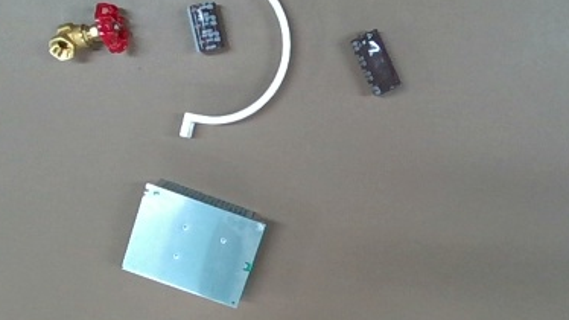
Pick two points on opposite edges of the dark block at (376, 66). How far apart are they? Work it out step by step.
Actual span ~ 6.4 cm
Edge pixels: (362, 34), (388, 92)
Span in pixels = sqrt((388 - 362)**2 + (92 - 34)**2) = 64 px
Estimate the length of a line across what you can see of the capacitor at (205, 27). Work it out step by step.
Actual span ~ 4.9 cm
Edge pixels: (200, 4), (212, 52)
Span in pixels = sqrt((212 - 200)**2 + (52 - 4)**2) = 49 px
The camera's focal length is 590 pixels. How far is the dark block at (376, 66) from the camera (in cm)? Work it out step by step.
Distance = focal length * actual span / span in pixels = 590 * 6.4 / 64 = 59.0 cm
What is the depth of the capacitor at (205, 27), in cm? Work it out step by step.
Distance = focal length * actual span / span in pixels = 590 * 4.9 / 49 = 59.0 cm
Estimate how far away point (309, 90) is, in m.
0.619
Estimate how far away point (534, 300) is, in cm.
64.4
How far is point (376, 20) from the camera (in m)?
0.604
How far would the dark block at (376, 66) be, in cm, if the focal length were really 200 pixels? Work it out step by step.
Distance = focal length * actual span / span in pixels = 200 * 6.4 / 64 = 20.0 cm
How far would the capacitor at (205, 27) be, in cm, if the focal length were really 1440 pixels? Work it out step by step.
Distance = focal length * actual span / span in pixels = 1440 * 4.9 / 49 = 144.0 cm
